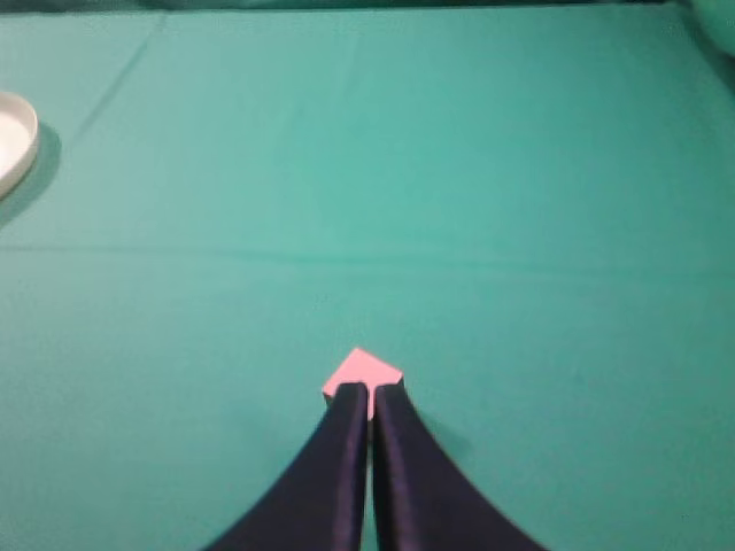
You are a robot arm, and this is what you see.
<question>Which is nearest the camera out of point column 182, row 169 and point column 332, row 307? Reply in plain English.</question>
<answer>Point column 332, row 307, I think.</answer>
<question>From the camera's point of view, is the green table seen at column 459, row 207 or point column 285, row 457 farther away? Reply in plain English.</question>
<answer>The green table seen at column 459, row 207, it's more distant.</answer>
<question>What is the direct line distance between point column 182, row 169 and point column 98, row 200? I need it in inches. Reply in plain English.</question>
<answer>About 2.3 in apart.</answer>
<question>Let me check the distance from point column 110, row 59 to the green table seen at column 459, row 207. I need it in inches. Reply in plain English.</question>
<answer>Around 12.2 in.</answer>
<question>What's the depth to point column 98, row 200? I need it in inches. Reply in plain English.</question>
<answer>It's roughly 14.9 in from the lens.</answer>
